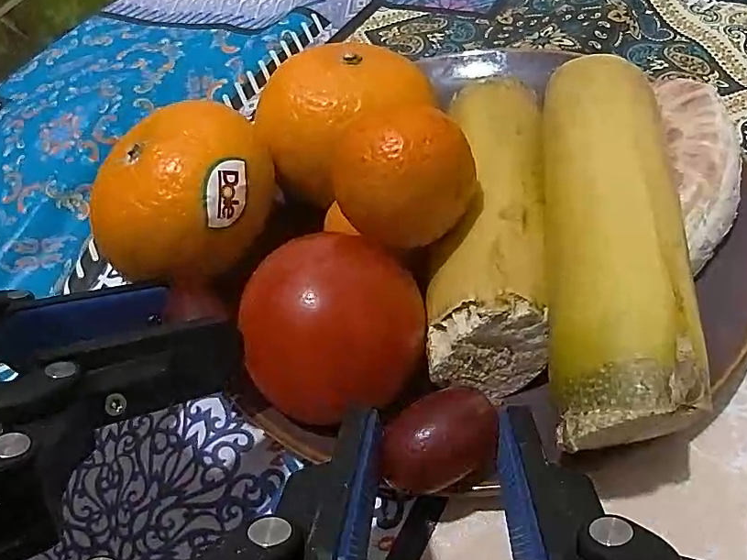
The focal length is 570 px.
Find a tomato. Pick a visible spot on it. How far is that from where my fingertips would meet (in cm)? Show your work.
Where the fingertips would meet: at (437, 444), depth ≈ 12.9 cm
Tomato: at (332, 327), depth ≈ 12.6 cm
Forward = object depth - fingertip depth = 12.6 - 12.9 = -0.3 cm
Right of the fingertips ≈ -2.3 cm
Down from the fingertips ≈ -2.8 cm
Straight-line distance = sqrt(forward^2 + right^2 + down^2) = sqrt((-0.3)^2 + (-2.3)^2 + (-2.8)^2) = 3.6 cm
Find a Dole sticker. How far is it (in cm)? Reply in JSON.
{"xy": [226, 194], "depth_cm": 14.5}
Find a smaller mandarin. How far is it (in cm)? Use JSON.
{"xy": [404, 173], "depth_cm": 13.0}
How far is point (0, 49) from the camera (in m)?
1.093
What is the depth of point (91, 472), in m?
0.158
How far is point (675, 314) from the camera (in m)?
0.103
